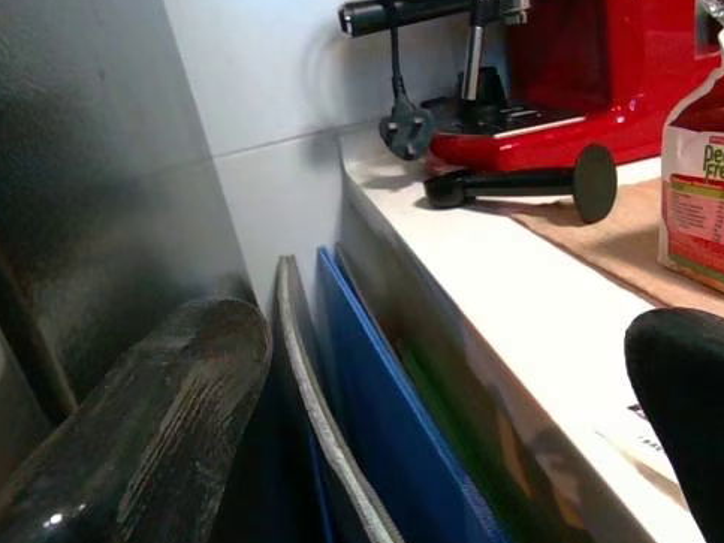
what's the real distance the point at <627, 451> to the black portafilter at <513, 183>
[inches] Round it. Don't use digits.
Ten inches
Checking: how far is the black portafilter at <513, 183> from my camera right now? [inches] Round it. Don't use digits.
Sixteen inches
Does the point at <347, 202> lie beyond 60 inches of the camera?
No
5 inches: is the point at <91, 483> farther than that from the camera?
No
